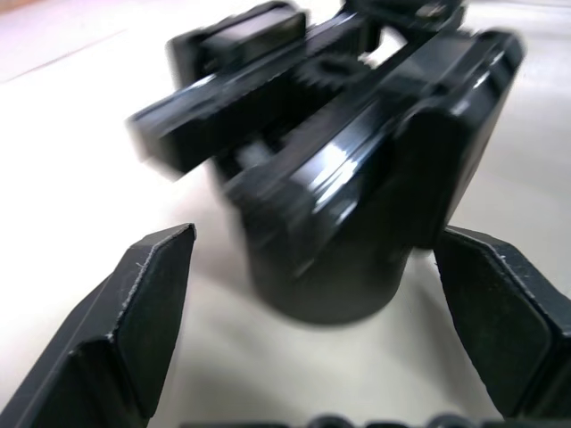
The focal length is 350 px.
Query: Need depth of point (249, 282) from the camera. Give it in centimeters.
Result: 10.6
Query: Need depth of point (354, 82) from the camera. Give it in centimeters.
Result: 6.7
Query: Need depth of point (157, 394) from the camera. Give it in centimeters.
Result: 7.1
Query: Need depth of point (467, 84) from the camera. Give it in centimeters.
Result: 6.0
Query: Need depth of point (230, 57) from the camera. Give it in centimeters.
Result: 7.1
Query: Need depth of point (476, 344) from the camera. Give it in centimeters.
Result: 7.6
